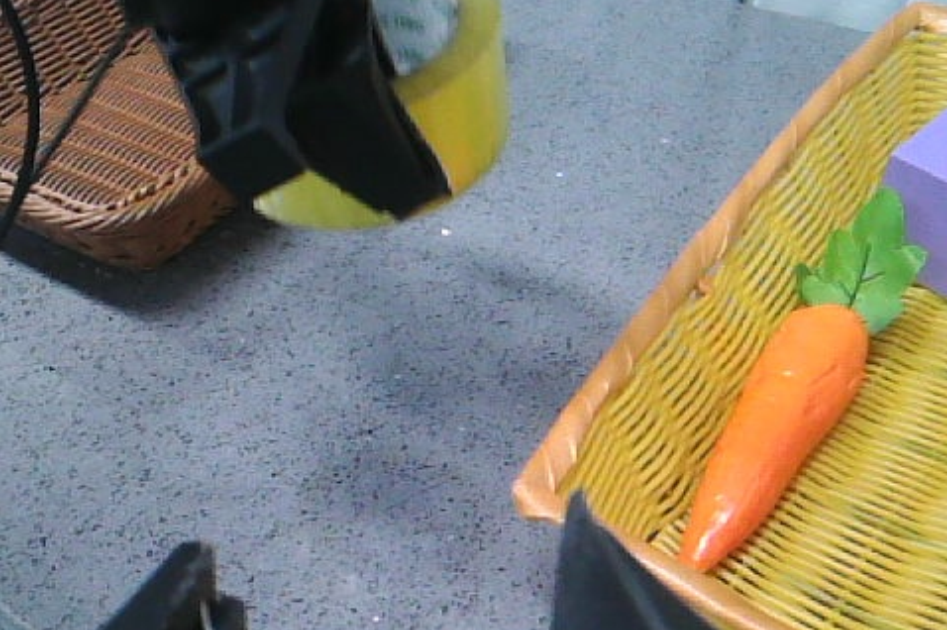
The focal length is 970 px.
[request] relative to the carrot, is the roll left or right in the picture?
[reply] Left.
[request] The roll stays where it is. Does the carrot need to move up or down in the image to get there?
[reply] Up.
